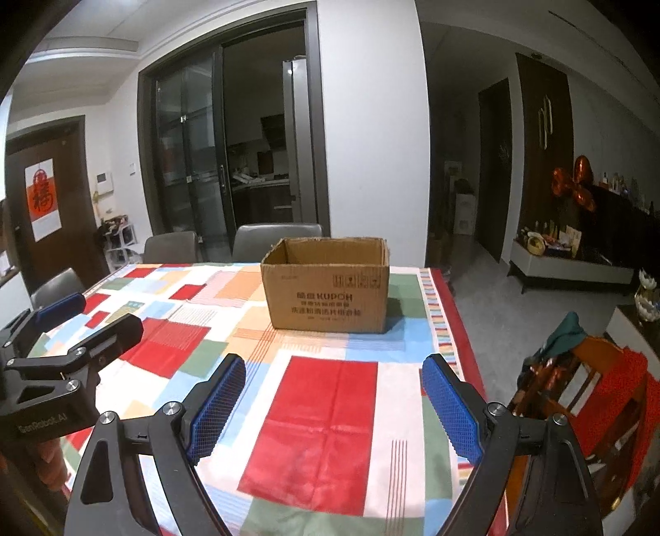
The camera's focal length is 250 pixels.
* **measured distance the table at (x=322, y=412) to the spot at pixel (x=460, y=95):** 13.1 feet.
* **which farther the spot at pixel (x=395, y=282) or the table at (x=322, y=412):** The spot at pixel (x=395, y=282).
* **depth to the spot at pixel (x=168, y=147):** 5.0 feet.
* **the spot at pixel (x=545, y=224) z distance from camera:** 5.8 feet.
